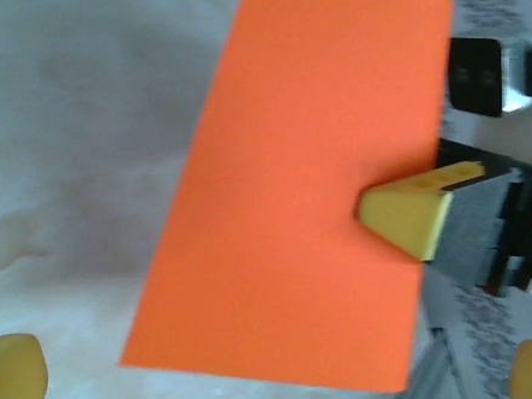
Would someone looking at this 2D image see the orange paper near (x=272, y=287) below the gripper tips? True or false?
False
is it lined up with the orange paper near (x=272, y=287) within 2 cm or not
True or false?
False
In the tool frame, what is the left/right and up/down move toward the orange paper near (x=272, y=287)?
2 mm left, 49 mm down
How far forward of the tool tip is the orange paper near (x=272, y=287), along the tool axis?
87 mm
